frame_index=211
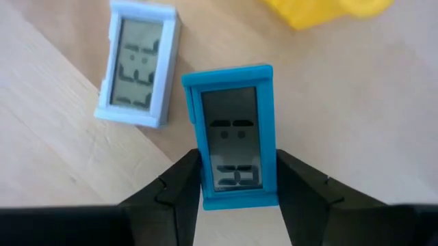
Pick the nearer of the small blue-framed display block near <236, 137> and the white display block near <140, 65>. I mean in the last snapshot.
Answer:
small blue-framed display block
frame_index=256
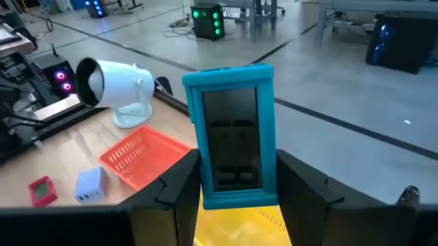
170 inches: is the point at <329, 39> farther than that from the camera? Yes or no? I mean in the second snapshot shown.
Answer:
no
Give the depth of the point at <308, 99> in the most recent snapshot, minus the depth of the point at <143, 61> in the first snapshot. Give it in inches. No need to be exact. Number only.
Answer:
75
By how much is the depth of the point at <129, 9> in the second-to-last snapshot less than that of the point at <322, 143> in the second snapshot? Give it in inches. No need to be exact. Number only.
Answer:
57
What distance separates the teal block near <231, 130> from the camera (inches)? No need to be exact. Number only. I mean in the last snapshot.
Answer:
4
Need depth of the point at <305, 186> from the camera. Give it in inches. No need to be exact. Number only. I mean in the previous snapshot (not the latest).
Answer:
3
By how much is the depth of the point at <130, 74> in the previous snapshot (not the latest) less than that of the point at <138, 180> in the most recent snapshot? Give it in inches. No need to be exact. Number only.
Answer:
12
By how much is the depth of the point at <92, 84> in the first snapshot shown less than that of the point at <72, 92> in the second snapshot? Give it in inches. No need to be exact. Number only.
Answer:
85
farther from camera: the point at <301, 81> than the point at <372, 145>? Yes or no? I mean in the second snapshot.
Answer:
yes
